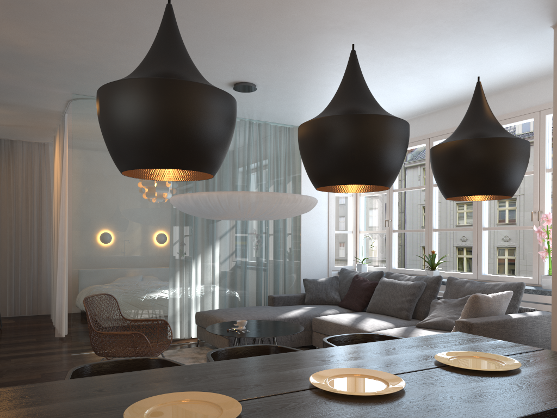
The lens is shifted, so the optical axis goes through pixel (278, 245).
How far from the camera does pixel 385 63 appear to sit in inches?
166

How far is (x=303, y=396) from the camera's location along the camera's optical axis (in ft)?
5.46

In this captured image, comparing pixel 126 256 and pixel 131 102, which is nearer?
pixel 131 102

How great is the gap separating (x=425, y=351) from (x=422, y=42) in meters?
2.57

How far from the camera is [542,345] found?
383 cm

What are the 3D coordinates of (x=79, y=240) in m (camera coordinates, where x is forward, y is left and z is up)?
(5.16, 2.14, 0.05)

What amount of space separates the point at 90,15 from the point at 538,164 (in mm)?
4063

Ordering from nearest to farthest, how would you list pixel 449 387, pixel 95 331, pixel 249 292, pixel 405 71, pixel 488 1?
pixel 449 387, pixel 488 1, pixel 95 331, pixel 405 71, pixel 249 292

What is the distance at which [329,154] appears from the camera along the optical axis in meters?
1.64

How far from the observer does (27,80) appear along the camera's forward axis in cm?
473

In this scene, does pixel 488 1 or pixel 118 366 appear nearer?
pixel 118 366

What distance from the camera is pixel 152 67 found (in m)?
1.34

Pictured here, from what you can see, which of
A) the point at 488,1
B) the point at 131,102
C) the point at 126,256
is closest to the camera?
the point at 131,102

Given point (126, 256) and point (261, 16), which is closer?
point (261, 16)

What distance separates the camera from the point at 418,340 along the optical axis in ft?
8.65

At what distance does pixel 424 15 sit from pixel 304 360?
2.57m

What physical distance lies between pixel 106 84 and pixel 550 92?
4480mm

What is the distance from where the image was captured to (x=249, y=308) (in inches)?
222

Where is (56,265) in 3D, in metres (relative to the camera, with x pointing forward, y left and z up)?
(6.41, 2.95, -0.27)

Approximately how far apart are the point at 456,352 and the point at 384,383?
0.65m

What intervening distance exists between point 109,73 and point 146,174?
3.44m

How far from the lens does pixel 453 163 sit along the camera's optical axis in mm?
2016

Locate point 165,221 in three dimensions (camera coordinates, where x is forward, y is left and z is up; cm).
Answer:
(562, 132, 27)
